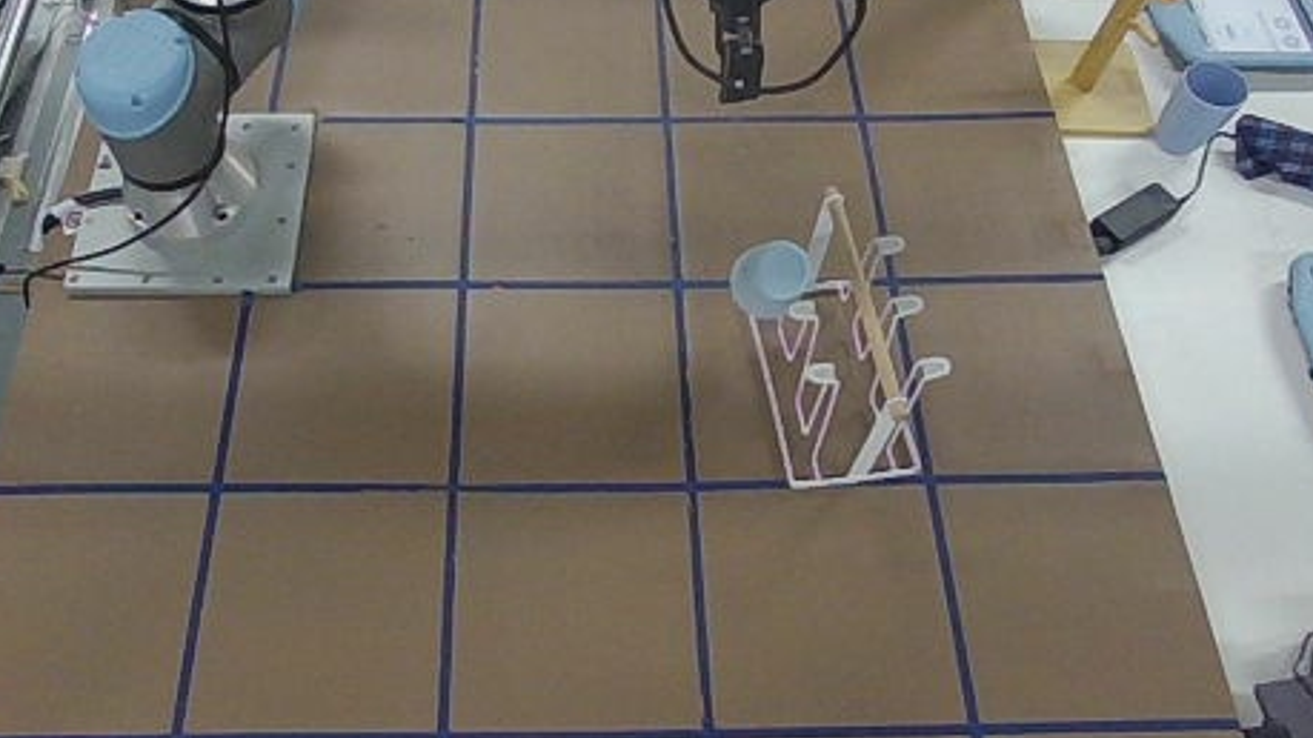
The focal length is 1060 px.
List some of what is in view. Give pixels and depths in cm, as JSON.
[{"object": "blue cup on desk", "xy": [1205, 95], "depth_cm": 129.5}, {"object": "wooden mug tree stand", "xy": [1105, 78], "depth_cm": 140.0}, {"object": "black power adapter", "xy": [1148, 207], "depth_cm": 129.5}, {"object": "white wire cup rack", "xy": [842, 396], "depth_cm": 111.1}]
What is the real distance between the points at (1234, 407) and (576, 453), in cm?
74.6
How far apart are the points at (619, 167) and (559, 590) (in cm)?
51.6
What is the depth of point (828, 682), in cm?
96.3
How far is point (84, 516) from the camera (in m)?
1.048
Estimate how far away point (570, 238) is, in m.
1.210
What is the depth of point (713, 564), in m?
1.021
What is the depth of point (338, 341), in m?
1.147
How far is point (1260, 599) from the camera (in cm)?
107.7
